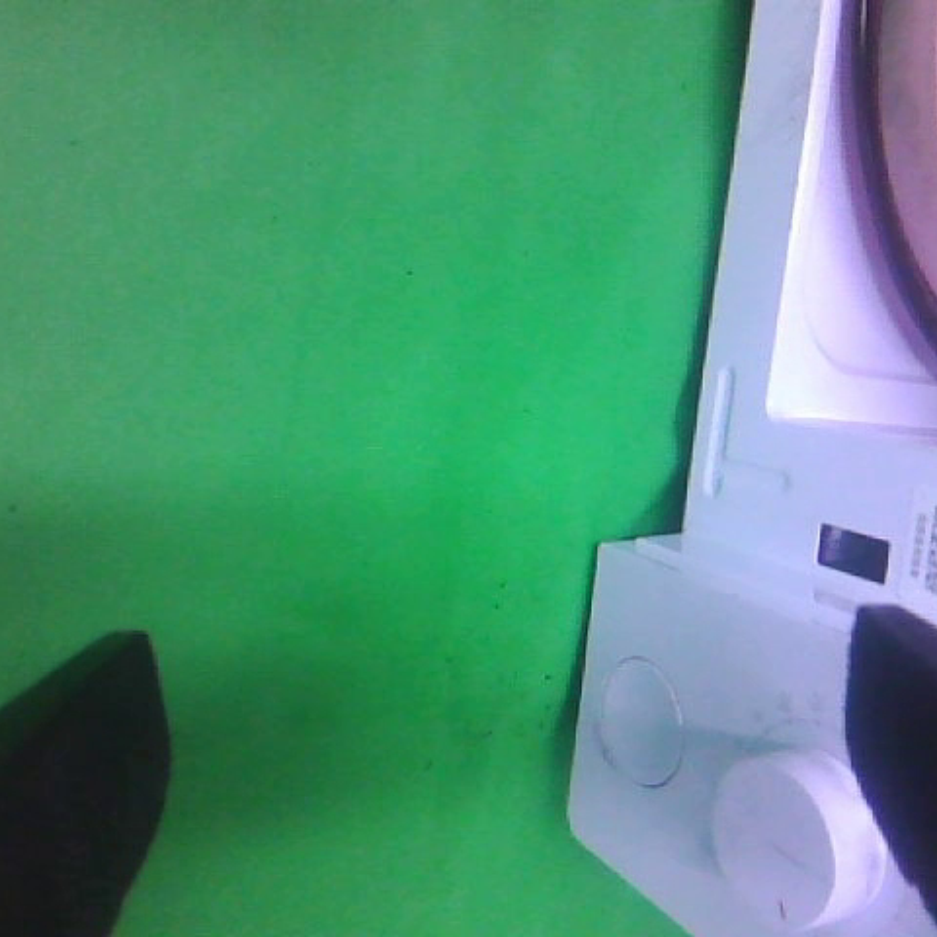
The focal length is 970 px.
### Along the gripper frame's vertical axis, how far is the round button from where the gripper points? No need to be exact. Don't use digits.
Down one hundred six millimetres.

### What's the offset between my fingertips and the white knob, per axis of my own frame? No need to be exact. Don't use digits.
Right sixty-eight millimetres; down eighty-four millimetres; forward sixty-six millimetres.

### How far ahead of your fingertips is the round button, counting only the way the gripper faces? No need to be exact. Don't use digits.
One hundred thirty-two millimetres.

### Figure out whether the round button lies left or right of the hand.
Right.

